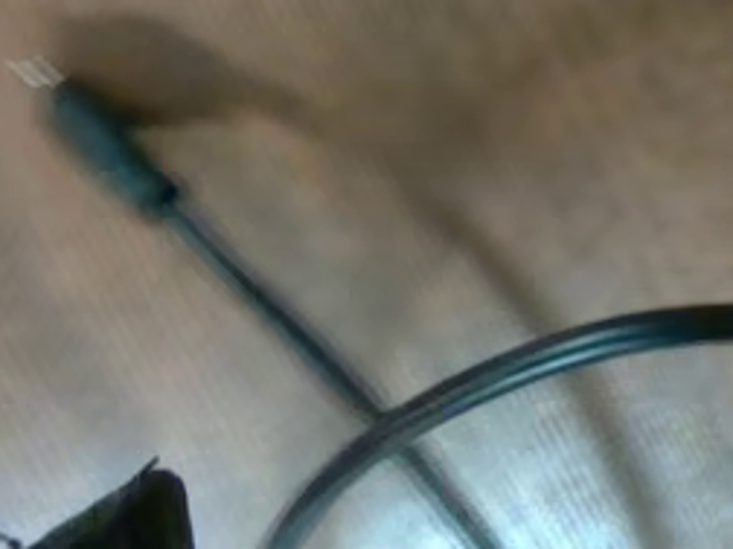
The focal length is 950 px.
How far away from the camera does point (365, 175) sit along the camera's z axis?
11.7cm

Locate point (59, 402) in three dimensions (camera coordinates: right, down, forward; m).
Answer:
(-0.043, 0.018, 0.147)

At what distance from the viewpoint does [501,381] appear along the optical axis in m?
0.120

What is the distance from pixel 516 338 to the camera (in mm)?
118

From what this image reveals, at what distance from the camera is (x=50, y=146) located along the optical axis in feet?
0.435

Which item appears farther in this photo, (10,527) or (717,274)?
(10,527)

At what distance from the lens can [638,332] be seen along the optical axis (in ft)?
0.366

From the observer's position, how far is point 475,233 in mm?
115

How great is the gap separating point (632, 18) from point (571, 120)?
0.014 m

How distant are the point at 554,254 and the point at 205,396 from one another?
2.14 inches

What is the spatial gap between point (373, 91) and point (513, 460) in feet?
0.166

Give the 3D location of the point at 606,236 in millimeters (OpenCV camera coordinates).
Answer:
(28, -4, 109)

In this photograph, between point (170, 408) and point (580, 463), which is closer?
point (580, 463)

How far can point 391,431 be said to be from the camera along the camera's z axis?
0.129 meters

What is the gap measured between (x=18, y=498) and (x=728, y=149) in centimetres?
11.7

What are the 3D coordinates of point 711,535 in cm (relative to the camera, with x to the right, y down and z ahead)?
(4.4, 3.3, 11.7)

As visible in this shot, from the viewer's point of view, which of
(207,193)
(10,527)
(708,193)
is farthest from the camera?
(10,527)

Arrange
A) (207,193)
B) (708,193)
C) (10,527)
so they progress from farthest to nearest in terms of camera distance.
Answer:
(10,527), (207,193), (708,193)

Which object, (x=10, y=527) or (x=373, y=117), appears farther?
(x=10, y=527)

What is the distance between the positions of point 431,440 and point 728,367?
4.0 cm

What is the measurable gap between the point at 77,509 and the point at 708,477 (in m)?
0.093

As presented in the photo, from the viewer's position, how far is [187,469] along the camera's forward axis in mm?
143

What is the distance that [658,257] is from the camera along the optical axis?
107 millimetres
